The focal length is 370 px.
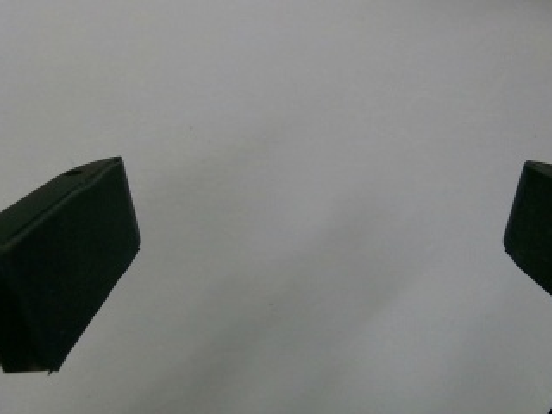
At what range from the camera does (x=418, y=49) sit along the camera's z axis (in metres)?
0.24

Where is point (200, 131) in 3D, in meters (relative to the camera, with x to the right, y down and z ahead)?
(-0.040, -0.040, 0.203)

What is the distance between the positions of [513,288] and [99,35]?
10.78 inches

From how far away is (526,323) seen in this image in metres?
0.16

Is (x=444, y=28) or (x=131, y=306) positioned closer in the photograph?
(x=131, y=306)

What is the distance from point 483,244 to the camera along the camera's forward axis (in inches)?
6.88

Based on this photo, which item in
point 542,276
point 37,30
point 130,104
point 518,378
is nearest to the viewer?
point 542,276

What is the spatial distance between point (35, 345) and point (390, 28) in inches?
10.53

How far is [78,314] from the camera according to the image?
7.3cm

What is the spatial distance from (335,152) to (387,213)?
0.142ft

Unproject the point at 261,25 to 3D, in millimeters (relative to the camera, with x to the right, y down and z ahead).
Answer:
(-9, -122, 251)

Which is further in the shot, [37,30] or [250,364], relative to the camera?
[37,30]

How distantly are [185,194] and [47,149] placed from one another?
0.248 feet

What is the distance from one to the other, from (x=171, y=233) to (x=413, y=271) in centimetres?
11.2

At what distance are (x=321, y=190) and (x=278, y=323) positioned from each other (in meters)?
0.07

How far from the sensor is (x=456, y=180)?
0.631 ft

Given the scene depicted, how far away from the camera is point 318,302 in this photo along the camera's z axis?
0.16m

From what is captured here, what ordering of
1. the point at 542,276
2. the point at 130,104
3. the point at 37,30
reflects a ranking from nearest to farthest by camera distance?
1. the point at 542,276
2. the point at 130,104
3. the point at 37,30

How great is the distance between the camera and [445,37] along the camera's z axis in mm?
250

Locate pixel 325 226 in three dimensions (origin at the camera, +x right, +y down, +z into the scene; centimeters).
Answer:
(2.4, 0.9, 17.7)

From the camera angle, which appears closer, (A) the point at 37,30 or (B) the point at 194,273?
(B) the point at 194,273

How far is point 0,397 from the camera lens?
13.9cm

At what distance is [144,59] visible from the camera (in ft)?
0.76
